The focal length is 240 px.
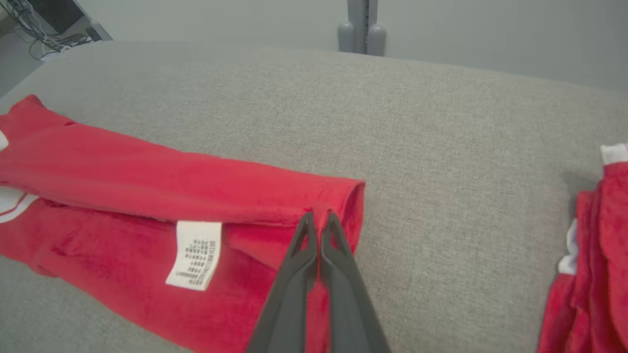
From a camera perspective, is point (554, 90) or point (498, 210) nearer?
point (498, 210)

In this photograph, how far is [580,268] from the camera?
0.421 ft

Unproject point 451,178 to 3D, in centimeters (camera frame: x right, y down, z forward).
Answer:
(10.1, -1.3, 17.8)

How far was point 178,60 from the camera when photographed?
331 millimetres

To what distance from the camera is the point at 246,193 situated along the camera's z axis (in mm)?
149

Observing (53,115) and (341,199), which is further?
(53,115)

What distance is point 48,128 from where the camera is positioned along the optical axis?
241 mm

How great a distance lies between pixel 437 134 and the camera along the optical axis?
7.87 inches

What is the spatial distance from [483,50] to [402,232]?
1.700 ft

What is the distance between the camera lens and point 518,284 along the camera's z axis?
13.9 cm

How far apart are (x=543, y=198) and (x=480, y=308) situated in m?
0.09

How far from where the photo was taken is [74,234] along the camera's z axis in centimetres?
18.3

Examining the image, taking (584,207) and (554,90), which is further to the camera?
(554,90)

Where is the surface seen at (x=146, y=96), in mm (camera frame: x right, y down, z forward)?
(-201, -120, 288)

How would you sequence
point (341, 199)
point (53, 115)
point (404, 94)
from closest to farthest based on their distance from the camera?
point (341, 199) < point (404, 94) < point (53, 115)

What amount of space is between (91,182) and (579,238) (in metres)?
0.33

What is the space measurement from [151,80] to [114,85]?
0.205 feet

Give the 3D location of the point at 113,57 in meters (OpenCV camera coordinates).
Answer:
(-0.323, -0.223, 0.378)

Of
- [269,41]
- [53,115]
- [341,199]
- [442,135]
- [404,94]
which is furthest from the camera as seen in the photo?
[269,41]

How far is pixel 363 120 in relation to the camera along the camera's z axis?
0.22 m

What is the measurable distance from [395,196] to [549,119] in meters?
0.16

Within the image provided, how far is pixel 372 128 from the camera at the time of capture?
0.694 feet

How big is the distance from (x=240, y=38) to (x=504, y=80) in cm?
67.2
